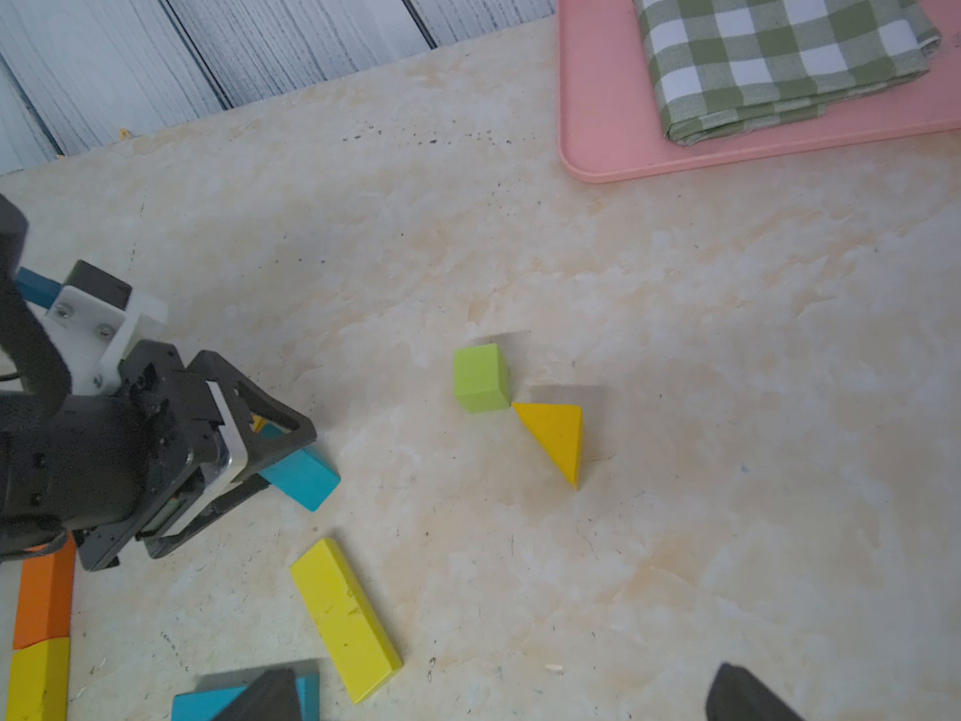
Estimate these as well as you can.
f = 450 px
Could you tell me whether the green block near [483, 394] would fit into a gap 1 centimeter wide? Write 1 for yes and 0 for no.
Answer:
0
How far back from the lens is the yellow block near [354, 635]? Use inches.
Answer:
The yellow block near [354, 635] sits about 10.0 inches away.
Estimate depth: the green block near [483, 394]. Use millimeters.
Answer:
Maybe 272 millimeters.
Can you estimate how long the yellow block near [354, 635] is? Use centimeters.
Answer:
I'd say 8.6 centimeters.
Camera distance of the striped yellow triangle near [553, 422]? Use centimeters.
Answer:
Around 24.9 centimeters.
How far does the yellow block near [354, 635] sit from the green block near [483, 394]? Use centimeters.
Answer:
Best guess: 14.8 centimeters.
